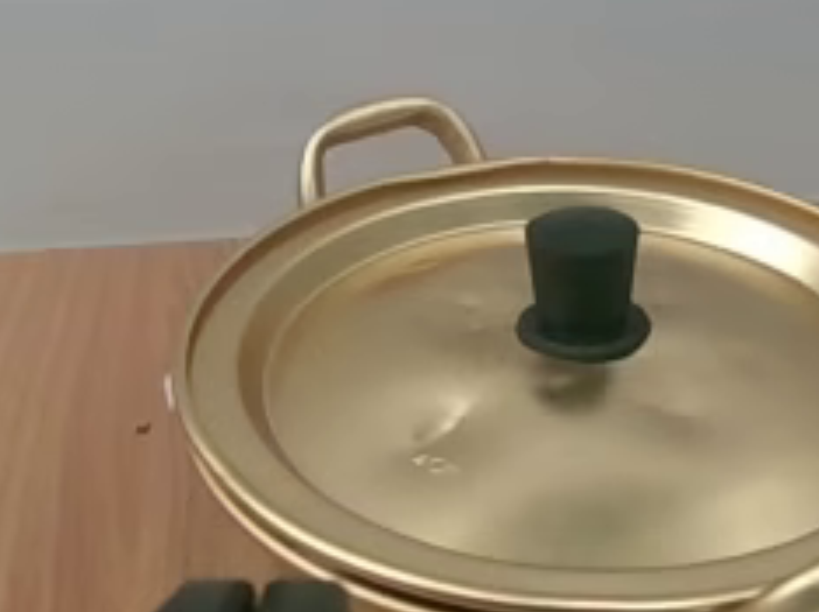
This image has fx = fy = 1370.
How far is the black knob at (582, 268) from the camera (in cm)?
27.9
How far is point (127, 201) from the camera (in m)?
0.488
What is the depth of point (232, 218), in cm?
49.5
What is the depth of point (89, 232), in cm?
49.3
